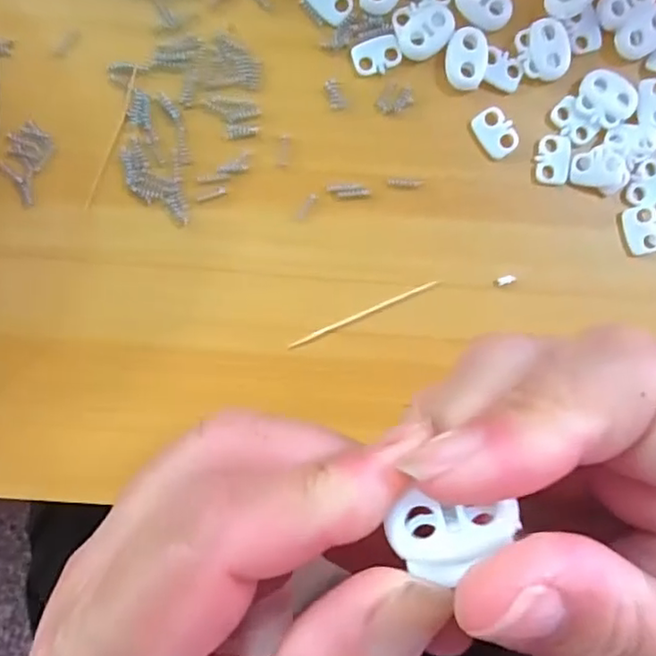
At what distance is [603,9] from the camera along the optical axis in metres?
0.232

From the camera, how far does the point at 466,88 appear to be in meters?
0.233

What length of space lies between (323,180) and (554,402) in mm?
158

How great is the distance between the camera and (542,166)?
0.236 meters

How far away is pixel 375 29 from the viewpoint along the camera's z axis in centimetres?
23.2

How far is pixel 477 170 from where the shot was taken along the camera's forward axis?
0.773 ft

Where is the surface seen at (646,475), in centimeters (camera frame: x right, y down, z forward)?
(5.2, 2.4, 10.1)

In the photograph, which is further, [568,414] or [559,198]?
[559,198]

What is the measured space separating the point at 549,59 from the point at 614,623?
0.201 meters

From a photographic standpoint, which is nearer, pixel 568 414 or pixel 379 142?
pixel 568 414

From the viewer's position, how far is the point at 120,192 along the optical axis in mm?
234

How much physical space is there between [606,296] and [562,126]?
67 millimetres

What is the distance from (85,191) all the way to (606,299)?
0.665 ft

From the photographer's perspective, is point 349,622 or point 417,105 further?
point 417,105

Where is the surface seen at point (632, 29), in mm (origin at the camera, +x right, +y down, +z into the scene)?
(113, -111, 229)

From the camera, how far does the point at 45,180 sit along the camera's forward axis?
9.17 inches

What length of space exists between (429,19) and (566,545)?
19.9 centimetres

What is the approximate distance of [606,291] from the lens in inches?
9.35

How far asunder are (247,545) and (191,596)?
0.038ft

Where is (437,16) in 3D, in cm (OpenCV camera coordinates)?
(4.1, -11.6, 22.9)

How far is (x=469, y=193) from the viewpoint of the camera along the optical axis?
23.6 cm
